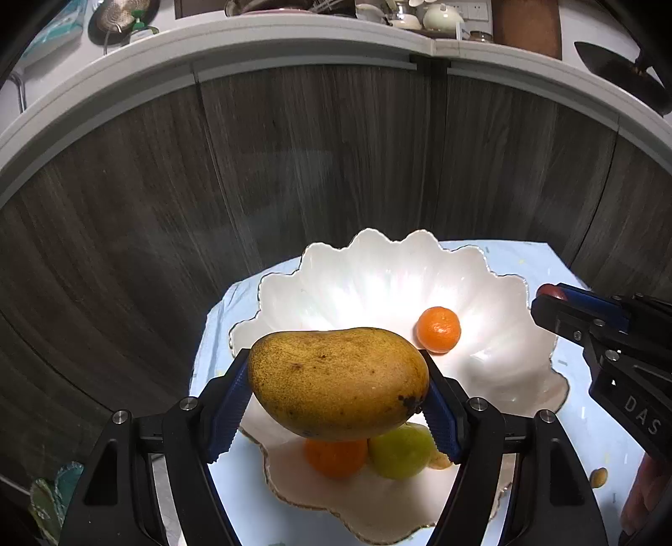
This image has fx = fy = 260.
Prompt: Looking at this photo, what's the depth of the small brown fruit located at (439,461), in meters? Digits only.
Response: 0.149

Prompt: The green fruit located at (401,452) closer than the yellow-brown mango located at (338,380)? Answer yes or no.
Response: No

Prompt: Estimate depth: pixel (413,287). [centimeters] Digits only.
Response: 27.7

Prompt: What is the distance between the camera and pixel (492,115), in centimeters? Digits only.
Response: 32.7

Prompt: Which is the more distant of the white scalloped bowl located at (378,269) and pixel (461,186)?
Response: pixel (461,186)

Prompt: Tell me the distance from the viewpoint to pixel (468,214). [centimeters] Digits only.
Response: 49.7

